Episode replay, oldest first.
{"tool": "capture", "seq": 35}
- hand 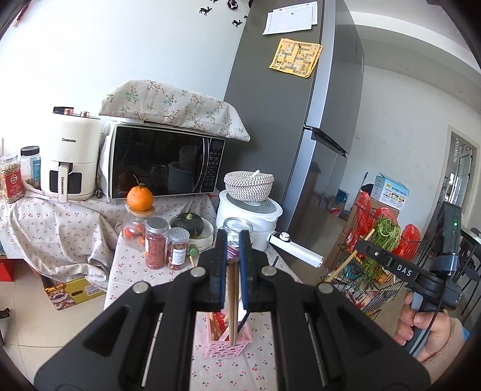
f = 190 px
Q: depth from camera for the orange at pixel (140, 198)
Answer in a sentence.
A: Along the camera's viewing axis, the orange at pixel (140, 198) is 18.8 in out.
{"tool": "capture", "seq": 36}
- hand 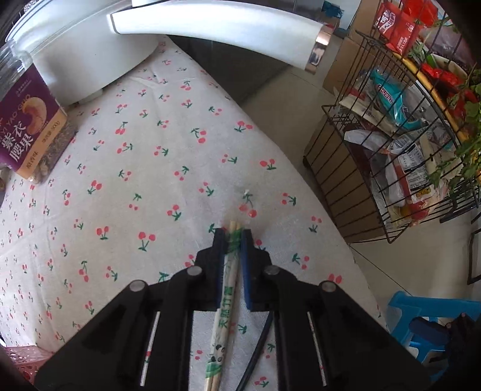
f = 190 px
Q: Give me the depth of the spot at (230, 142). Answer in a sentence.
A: From the lens, the spot at (230, 142) is about 6.2 in away.
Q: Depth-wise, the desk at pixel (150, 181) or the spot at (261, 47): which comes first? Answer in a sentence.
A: Between the desk at pixel (150, 181) and the spot at (261, 47), the one closer to the camera is the spot at (261, 47).
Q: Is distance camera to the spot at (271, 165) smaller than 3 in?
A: Nope.
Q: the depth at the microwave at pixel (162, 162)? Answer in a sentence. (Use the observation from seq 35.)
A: The microwave at pixel (162, 162) is at a depth of 23.9 in.
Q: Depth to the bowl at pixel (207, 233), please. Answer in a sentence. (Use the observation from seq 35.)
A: From the look of it, the bowl at pixel (207, 233) is 23.5 in from the camera.
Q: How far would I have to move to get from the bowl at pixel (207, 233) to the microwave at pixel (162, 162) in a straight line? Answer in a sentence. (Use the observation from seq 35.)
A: Between the bowl at pixel (207, 233) and the microwave at pixel (162, 162), the distance is 11.2 in.
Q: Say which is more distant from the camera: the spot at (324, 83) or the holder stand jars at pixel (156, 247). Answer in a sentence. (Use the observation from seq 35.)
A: Comparing the spot at (324, 83) with the holder stand jars at pixel (156, 247), the object at greater depth is the spot at (324, 83).
